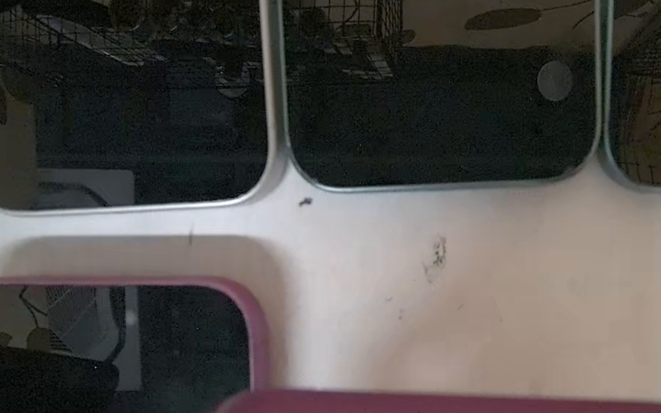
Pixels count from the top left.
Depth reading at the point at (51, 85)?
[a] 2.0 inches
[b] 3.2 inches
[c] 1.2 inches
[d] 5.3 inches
[d] 5.3 inches
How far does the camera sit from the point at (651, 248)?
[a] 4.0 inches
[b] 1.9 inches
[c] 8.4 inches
[a] 4.0 inches
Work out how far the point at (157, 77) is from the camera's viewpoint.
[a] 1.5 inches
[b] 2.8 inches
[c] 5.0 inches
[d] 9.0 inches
[c] 5.0 inches
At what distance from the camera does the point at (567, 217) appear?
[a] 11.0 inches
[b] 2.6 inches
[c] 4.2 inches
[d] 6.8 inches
[c] 4.2 inches
